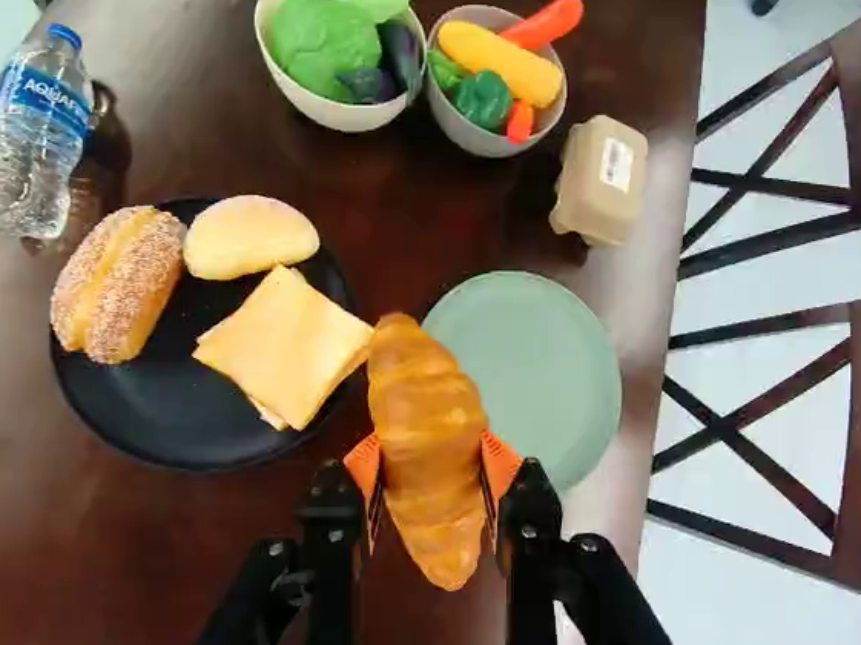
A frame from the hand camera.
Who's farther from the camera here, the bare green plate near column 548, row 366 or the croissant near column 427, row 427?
The bare green plate.

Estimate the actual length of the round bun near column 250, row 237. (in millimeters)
105 millimeters.

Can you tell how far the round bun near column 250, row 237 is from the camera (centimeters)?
31.5 centimeters.

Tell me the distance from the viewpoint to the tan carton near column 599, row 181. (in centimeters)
40.5 centimeters.

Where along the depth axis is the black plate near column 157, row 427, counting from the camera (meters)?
0.318 meters.

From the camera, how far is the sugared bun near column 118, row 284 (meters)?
0.279 meters.

